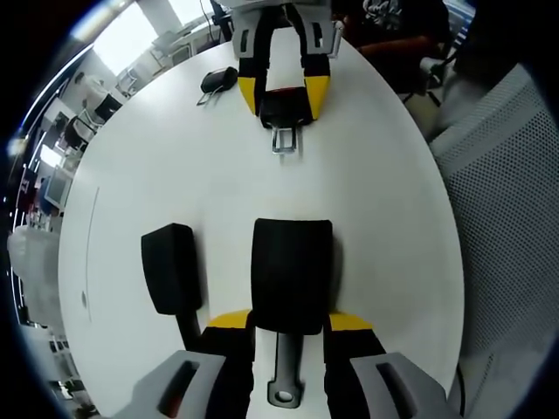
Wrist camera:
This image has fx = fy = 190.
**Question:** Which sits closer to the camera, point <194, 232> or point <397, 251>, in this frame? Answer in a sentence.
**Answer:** Point <397, 251> is closer to the camera.

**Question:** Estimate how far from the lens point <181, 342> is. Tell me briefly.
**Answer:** About 13.0 centimetres.

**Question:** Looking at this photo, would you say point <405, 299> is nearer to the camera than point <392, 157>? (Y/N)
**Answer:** Y

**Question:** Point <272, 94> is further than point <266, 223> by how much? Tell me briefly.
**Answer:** Roughly 4.1 centimetres.

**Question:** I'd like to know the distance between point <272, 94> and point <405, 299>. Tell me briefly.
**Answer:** Best guess: 22.4 centimetres.

